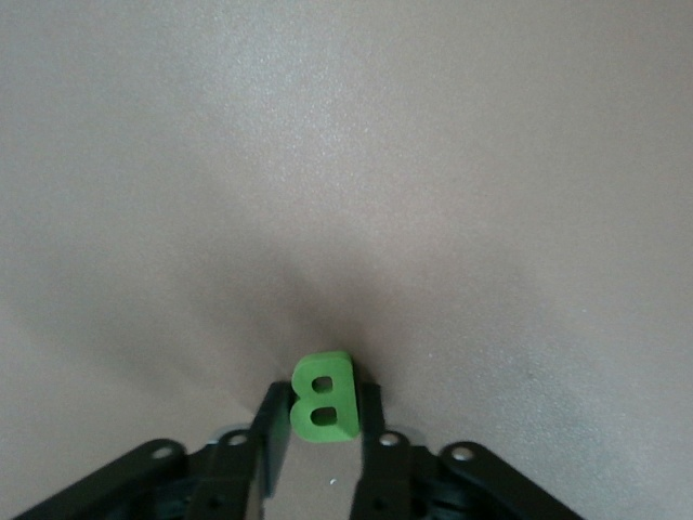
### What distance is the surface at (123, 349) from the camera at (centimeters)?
15.8 cm.

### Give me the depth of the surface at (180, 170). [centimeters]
15.1 cm.

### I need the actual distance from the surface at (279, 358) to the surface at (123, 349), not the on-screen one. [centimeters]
6.0 cm.

